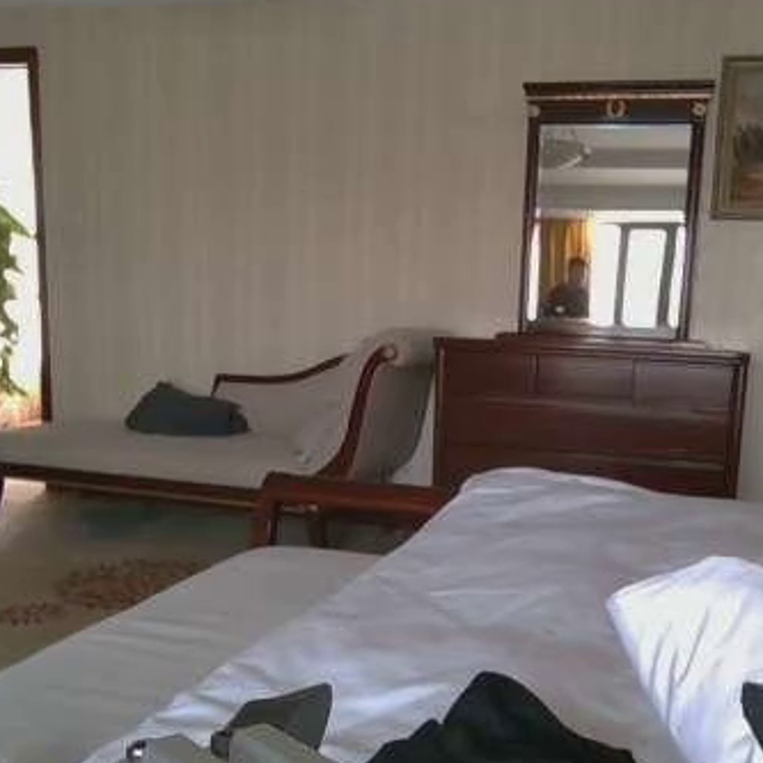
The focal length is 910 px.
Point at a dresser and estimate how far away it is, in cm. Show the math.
Position in the image: (640, 413)
Edges: (436, 408), (741, 418)
Span in pixels = sqrt((741 - 436)^2 + (418 - 408)^2) = 305 px
Physical span: about 109.8 cm
Distance = focal length * physical span / span in pixels = 910 * 109.8 / 305 = 327.6 cm
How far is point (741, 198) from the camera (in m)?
3.411
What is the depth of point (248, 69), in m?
3.786
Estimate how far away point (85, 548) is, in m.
3.404
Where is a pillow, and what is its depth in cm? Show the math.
Position in the image: (168, 408)
Edges: (134, 408), (239, 408)
Span in pixels = 239 - 134 = 105 px
Physical span: about 43.4 cm
Distance = focal length * physical span / span in pixels = 910 * 43.4 / 105 = 376.1 cm
